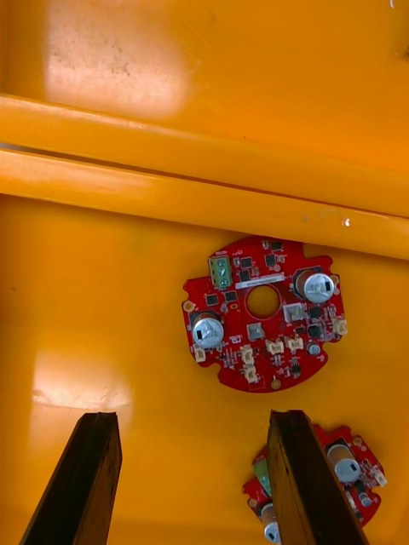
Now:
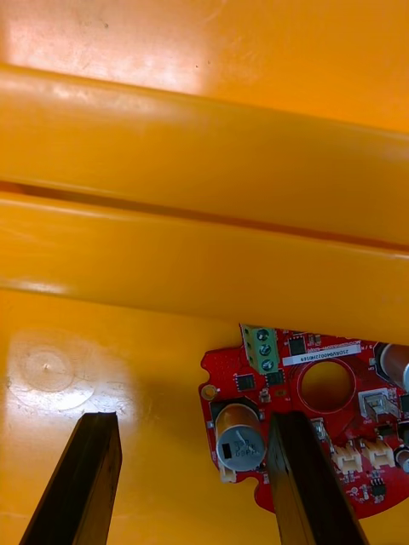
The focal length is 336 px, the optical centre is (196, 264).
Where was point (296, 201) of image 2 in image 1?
[223, 172]
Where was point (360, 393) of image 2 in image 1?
[284, 306]
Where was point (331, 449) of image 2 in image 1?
[266, 343]
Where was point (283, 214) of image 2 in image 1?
[218, 177]
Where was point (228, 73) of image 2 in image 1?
[201, 104]
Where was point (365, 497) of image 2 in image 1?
[288, 375]
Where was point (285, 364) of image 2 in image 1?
[236, 287]
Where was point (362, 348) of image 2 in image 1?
[285, 277]
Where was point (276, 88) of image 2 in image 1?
[229, 114]
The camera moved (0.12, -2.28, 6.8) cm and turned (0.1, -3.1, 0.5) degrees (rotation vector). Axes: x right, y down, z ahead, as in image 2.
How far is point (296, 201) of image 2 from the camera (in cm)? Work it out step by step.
Same point in image 1: (223, 172)
Lens distortion: small
Corrected for the turn = (223, 172) rotated by (-0.1, 3.1, -0.5) degrees = (241, 172)
Disparity in x = 241 - 296 = -55 px
Pixels from centre = 241 - 196 = 45 px
Depth = (focal length * move right - pixels from centre * move ahead) / disparity = (336 * 0.12 - 45 * 6.8) / (-55) = (40.32 - 306) / (-55) = -265.68 / (-55) = 4.8 cm
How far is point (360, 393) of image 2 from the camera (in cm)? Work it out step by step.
Same point in image 1: (284, 306)
Lens distortion: small
Corrected for the turn = (284, 306) rotated by (-0.1, 3.1, -0.5) degrees = (304, 306)
Disparity in y = 306 - 393 = -87 px
Pixels from centre = 306 - 264 = 42 px
Depth = (focal length * move down - pixels from centre * move ahead) / disparity = (336 * (-2.28) - 42 * 6.8) / (-87) = (-766.08 - 285.6) / (-87) = -1051.68 / (-87) = 12.1 cm
